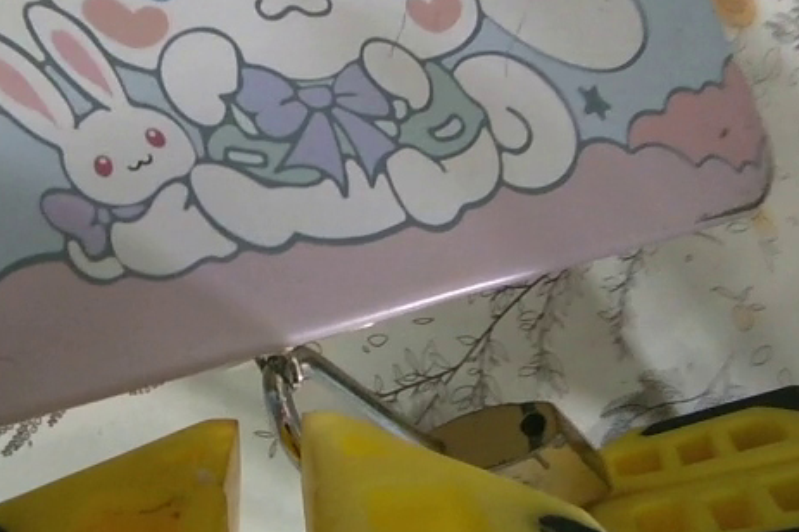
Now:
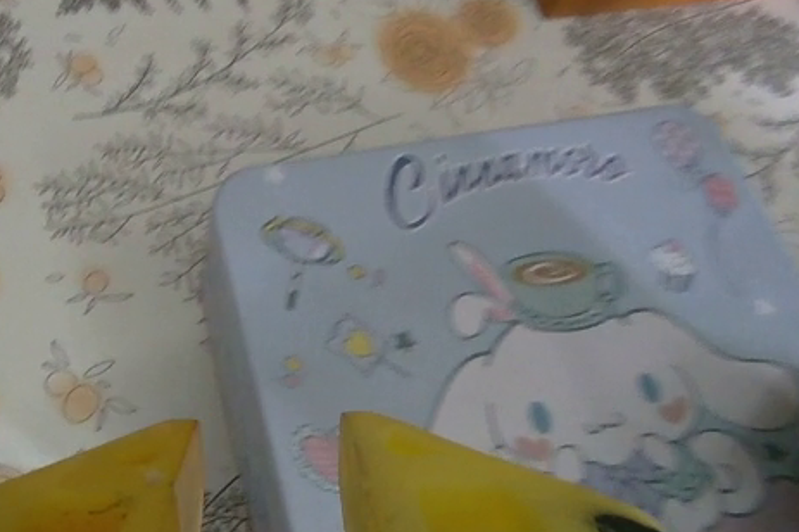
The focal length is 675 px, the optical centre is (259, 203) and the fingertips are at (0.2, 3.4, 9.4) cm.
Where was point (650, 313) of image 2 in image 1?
out of view
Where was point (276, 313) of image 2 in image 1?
out of view
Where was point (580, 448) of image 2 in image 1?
[236, 38]
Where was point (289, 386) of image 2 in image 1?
out of view
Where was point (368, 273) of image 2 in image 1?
out of view
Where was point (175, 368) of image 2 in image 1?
out of view
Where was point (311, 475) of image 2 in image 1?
out of view
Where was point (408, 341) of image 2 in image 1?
out of view
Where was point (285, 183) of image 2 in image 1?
out of view
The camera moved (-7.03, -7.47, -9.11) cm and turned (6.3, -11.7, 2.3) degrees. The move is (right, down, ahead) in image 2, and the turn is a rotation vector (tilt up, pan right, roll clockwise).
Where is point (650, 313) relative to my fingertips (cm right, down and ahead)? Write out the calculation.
Match in image 1: out of view, so can't triangulate
Depth ≈ 19.1 cm
Right of the camera ≈ 11.2 cm
Down from the camera ≈ 3.2 cm
Offset = (right, down, depth) − fingertips = (11.2, 3.2, 19.1) − (0.2, 3.4, 9.4) = (11.0, -0.2, 9.7) cm
Is that point where the fingertips would close? no
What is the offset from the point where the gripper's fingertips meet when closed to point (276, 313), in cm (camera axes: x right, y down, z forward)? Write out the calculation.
Match in image 1: out of view, so can't triangulate
Depth ≈ 17.4 cm
Right of the camera = (x − centre x) × depth / focal length = (276 − 259) × 17.4 / 675 = 0.4 cm
Down from the camera = (y − centre y) × depth / focal length = (313 − 203) × 17.4 / 675 = 2.8 cm
Offset = (right, down, depth) − fingertips = (0.4, 2.8, 17.4) − (0.2, 3.4, 9.4) = (0.2, -0.6, 8.0) cm
Is that point where the fingertips would close? no
